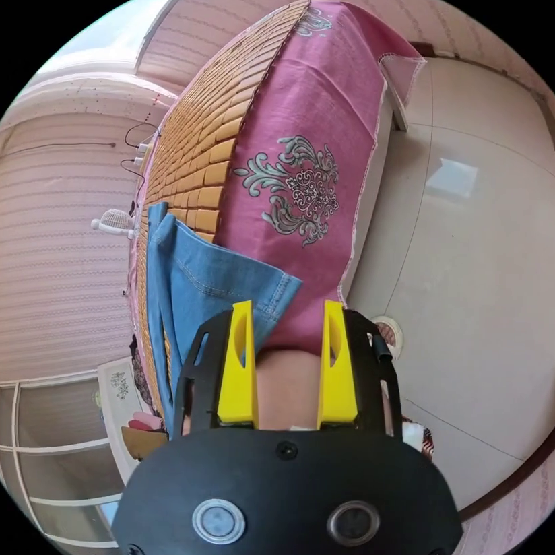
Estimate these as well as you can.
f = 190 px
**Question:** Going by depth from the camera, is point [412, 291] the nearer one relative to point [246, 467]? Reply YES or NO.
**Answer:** NO

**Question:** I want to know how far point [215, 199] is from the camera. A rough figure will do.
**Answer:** 0.17 m

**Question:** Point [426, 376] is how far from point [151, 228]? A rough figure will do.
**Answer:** 0.87 m

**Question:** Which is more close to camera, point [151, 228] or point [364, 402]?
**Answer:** point [364, 402]

